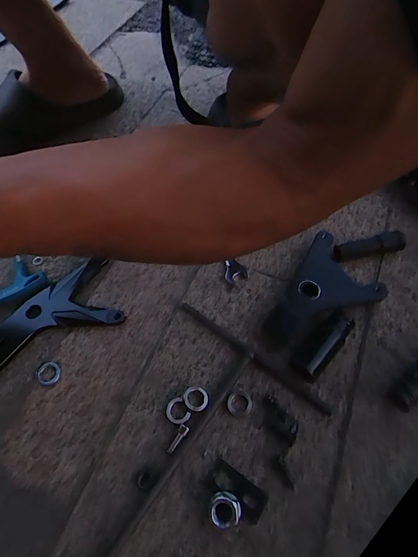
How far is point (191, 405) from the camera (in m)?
0.328
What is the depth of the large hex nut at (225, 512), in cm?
28.2
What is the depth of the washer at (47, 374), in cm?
35.1
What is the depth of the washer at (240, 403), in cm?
32.9
